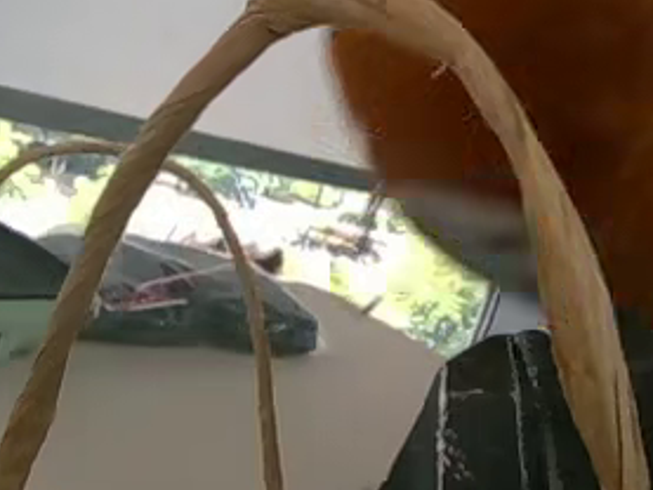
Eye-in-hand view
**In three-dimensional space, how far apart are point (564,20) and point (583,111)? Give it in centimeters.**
Roughly 1.3 centimeters in a straight line.

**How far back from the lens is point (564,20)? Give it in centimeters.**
Somewhere near 13.3 centimeters.

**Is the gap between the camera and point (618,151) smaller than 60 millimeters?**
no

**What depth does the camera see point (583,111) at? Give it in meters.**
Point (583,111) sits about 0.134 meters away.

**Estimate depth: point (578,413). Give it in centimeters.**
Roughly 6.7 centimeters.

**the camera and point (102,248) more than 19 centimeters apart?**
no

